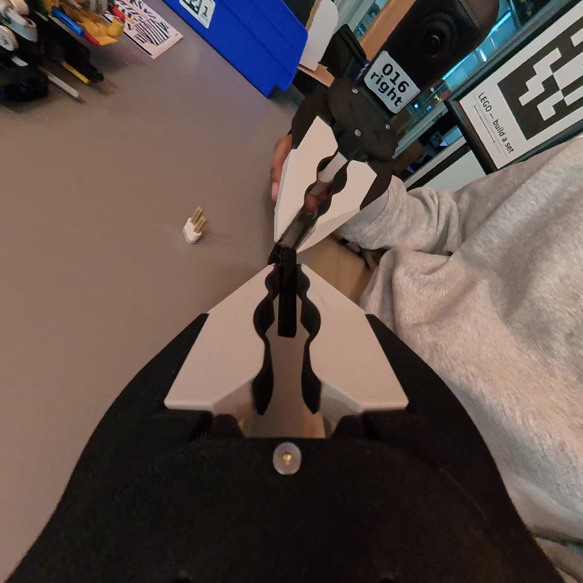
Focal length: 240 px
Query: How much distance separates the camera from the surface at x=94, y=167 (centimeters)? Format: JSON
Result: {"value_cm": 16.4}
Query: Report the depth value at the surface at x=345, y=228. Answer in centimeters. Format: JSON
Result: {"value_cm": 34.4}
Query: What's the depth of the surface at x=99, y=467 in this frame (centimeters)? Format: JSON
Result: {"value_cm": 5.2}
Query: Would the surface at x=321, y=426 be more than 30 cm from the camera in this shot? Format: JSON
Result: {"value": false}
